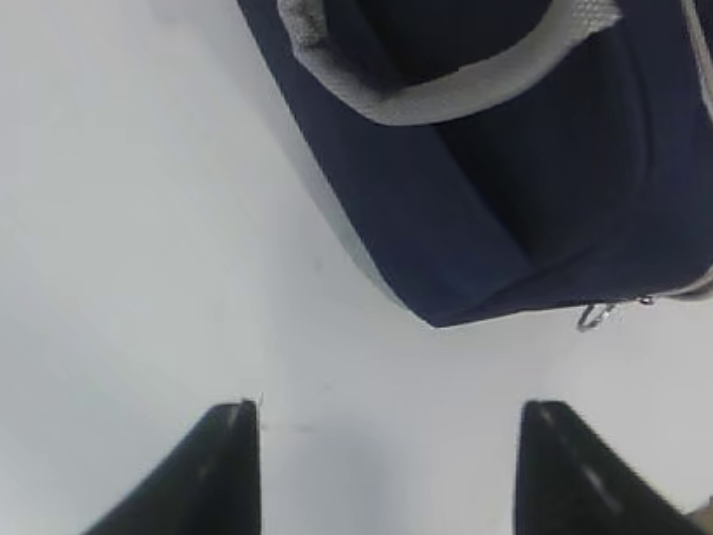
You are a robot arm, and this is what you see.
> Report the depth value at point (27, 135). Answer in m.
0.356 meters.
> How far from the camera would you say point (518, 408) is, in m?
0.381 meters.
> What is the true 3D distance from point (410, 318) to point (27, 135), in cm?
17.8 centimeters.
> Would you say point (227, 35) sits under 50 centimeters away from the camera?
Yes.
